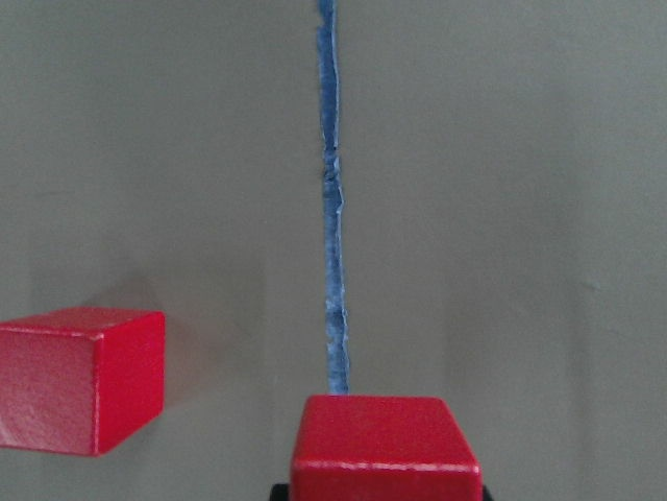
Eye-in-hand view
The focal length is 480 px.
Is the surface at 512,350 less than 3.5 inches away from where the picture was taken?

No.

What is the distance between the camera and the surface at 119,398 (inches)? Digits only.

7.6

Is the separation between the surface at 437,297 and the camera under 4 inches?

No.

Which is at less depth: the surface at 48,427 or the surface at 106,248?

surface at 48,427

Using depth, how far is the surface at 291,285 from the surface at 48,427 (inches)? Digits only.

4.3

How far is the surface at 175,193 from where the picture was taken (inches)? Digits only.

9.0

